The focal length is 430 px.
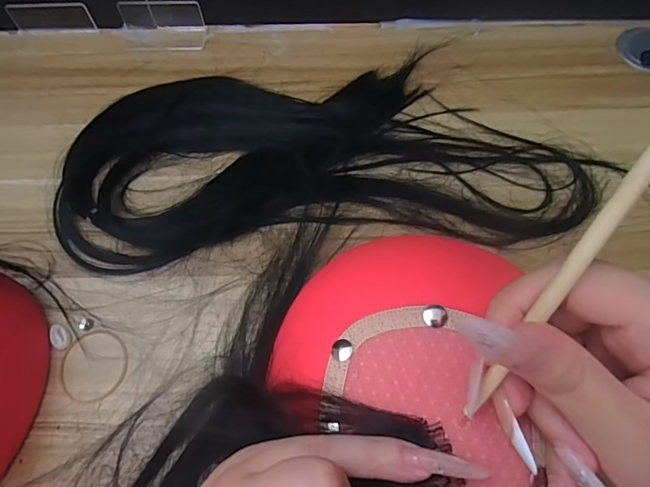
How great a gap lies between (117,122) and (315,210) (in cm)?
20.1

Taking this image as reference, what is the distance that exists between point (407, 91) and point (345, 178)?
0.113m

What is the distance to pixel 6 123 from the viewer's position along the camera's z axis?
38.5 cm

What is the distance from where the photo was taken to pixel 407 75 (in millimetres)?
403

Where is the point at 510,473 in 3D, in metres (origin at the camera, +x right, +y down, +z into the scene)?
(0.067, 0.083, 0.162)

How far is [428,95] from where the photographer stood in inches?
15.48

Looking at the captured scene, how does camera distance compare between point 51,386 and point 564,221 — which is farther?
point 564,221

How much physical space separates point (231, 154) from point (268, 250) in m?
0.100

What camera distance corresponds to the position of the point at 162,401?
28.0 cm

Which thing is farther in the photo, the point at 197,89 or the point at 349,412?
the point at 197,89

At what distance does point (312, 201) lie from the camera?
33.8cm

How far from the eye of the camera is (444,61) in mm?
414

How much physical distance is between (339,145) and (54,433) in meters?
0.291

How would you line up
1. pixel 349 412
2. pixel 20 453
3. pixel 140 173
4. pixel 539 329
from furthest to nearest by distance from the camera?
pixel 140 173, pixel 20 453, pixel 349 412, pixel 539 329

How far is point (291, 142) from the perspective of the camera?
0.368m

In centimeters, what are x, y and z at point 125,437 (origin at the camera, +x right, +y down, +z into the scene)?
(-12.7, 12.3, 27.1)

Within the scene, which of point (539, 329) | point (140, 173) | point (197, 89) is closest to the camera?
point (539, 329)

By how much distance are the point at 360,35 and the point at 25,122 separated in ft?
1.070

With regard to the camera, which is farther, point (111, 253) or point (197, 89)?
point (197, 89)

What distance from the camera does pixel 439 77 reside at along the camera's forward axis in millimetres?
400

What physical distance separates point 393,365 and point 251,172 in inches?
8.83

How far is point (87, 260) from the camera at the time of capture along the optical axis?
321 millimetres

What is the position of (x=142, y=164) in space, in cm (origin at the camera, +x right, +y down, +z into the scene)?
(-15.6, -6.7, 36.0)
